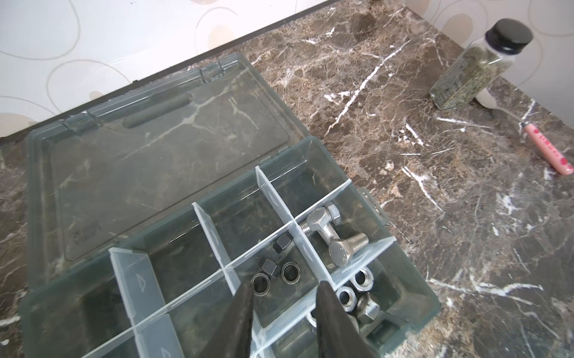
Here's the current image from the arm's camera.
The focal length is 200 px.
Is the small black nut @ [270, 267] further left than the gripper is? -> Yes
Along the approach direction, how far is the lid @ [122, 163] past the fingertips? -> Approx. 18.2 centimetres
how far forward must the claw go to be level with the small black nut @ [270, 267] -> Approx. 8.3 centimetres
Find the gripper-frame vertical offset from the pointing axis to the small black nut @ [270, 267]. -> Down by 8.0 centimetres
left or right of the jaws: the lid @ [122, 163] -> Left
